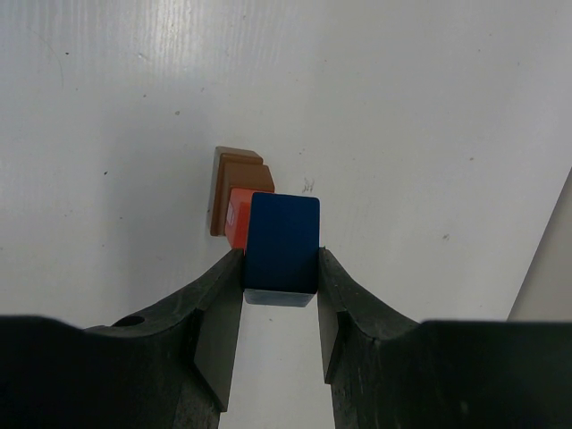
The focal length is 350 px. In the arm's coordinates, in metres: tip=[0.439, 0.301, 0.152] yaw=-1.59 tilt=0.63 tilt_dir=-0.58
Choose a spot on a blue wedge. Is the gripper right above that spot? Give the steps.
Blue wedge: at (281, 241)
Spot straight below the gripper: (280, 256)
Error right in the image ≈ 0.000 m
Error up in the image ≈ 0.010 m
Image right, in the arm's axes = (cos(yaw), sin(yaw)) = (cos(-1.59), sin(-1.59)) = (-0.019, -1.000)
Image up, in the arm's axes = (-sin(yaw), cos(yaw)) = (1.000, -0.019)
Move = error right × image right + error up × image up = 0.000 × (-0.019, -1.000) + 0.010 × (1.000, -0.019) = (0.010, 0.000) m
Target = tip + move = (0.439, 0.301) + (0.010, 0.000) = (0.449, 0.301) m
Length of the move = √(0.010² + 0.000²) = 0.010 m
Lined up (within 0.02 m)? 0.010 < 0.02, so yes
